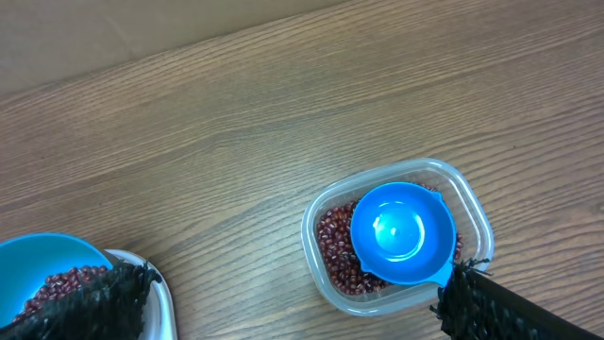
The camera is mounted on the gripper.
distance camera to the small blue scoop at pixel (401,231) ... 11 in
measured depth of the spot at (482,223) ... 11 in
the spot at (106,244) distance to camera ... 14 in
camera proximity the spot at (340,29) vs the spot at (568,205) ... the spot at (568,205)
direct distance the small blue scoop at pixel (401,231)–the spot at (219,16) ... 14 in
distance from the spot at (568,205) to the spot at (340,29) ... 14 in
